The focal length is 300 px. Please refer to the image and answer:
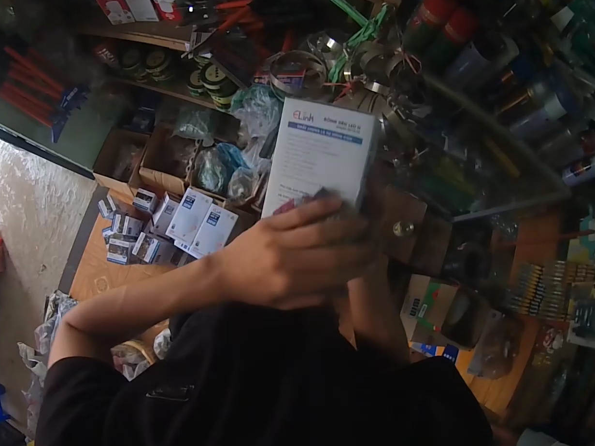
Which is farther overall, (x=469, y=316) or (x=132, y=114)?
(x=132, y=114)

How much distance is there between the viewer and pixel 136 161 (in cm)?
126.1

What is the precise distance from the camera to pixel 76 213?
56.74 inches

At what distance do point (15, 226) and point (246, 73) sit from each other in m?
2.00

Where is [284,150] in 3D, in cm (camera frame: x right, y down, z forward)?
(-1.3, -8.0, 32.1)

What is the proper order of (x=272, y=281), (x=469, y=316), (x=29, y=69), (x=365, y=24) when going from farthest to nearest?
1. (x=469, y=316)
2. (x=29, y=69)
3. (x=365, y=24)
4. (x=272, y=281)

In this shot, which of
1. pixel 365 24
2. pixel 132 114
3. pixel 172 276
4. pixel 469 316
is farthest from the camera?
pixel 132 114

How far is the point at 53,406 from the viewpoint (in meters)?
0.17

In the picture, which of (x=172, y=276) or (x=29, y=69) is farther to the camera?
(x=29, y=69)

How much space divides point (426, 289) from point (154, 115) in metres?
1.45

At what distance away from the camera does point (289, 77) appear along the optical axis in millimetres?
632

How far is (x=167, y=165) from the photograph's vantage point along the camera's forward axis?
4.727 ft

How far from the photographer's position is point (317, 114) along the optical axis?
0.30 metres

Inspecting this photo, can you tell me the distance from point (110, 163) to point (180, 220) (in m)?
0.80

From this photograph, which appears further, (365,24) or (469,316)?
(469,316)

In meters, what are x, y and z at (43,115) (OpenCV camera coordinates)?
(-0.838, -0.378, 0.683)

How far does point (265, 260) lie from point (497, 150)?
2.921 ft

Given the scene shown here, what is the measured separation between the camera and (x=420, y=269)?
1323 mm

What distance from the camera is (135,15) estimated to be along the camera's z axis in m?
0.60

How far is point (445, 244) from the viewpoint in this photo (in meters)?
1.44

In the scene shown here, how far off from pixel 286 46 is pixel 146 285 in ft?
2.00

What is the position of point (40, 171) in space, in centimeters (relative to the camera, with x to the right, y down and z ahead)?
(-169.7, -35.6, 142.4)

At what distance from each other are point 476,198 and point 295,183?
124.5 cm
